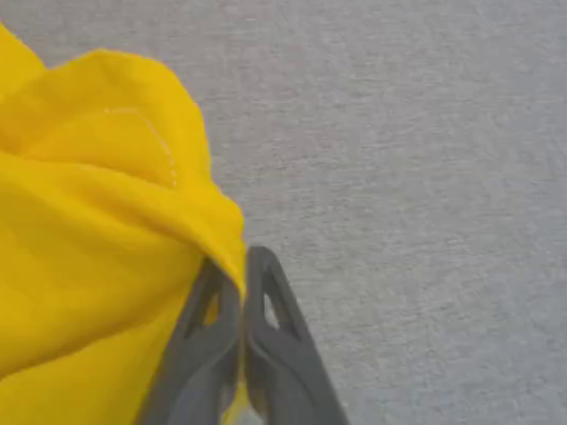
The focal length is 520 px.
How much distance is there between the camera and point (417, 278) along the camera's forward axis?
0.201 metres

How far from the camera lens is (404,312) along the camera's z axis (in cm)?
19.4

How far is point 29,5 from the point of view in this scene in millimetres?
198

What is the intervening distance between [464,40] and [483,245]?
0.103m

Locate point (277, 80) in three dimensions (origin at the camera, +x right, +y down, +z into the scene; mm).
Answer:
(-3, -55, 215)

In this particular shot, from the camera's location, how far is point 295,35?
0.228 metres

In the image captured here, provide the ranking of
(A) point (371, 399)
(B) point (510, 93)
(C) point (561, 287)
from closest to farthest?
(A) point (371, 399)
(C) point (561, 287)
(B) point (510, 93)

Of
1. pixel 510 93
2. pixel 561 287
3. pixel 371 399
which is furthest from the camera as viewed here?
pixel 510 93

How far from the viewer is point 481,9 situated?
0.875 feet

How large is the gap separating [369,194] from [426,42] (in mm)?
88

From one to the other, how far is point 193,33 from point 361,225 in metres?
0.105

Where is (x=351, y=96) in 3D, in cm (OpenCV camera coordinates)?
(2.9, -4.9, 22.3)

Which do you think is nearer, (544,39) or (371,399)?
(371,399)

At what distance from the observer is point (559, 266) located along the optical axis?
22.1 cm

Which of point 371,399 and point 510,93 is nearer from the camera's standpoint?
point 371,399

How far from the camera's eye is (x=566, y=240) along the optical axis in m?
0.227

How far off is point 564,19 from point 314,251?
0.197 meters

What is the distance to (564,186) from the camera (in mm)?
237

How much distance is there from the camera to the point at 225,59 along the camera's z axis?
0.211 meters

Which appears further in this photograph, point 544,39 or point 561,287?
point 544,39

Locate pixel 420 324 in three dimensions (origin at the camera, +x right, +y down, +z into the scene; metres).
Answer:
(0.049, 0.041, 0.195)

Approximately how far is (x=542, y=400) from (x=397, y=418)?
0.190 feet

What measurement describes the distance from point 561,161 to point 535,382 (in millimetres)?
99
